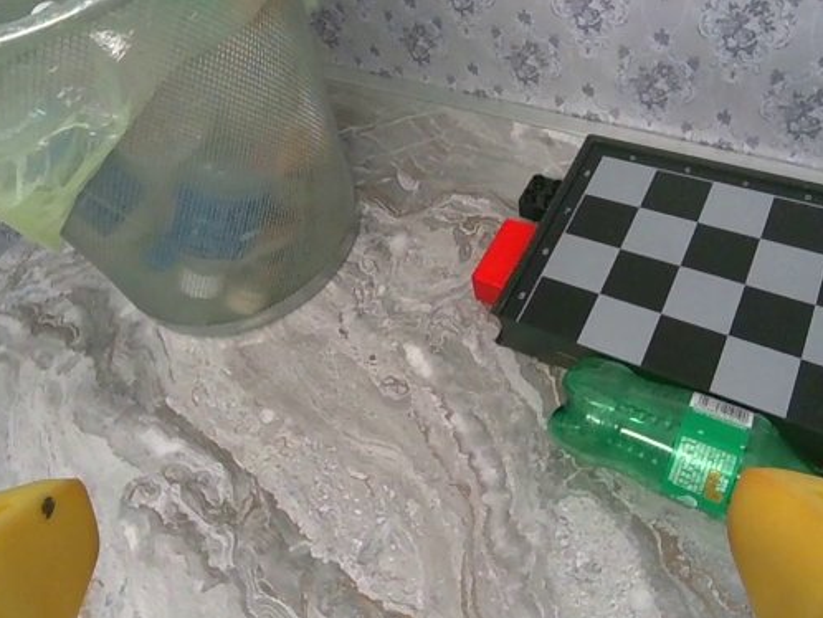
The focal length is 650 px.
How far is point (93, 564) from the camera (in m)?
0.096
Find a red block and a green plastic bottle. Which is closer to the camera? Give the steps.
Red block: pixel (504, 253), depth ≈ 46.6 cm
Green plastic bottle: pixel (685, 443), depth ≈ 33.4 cm
Compare the depths: 33.4 < 46.6
Closer: green plastic bottle
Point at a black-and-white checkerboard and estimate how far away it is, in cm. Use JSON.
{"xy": [775, 294], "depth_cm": 39.4}
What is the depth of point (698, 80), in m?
0.514
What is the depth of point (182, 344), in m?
0.514
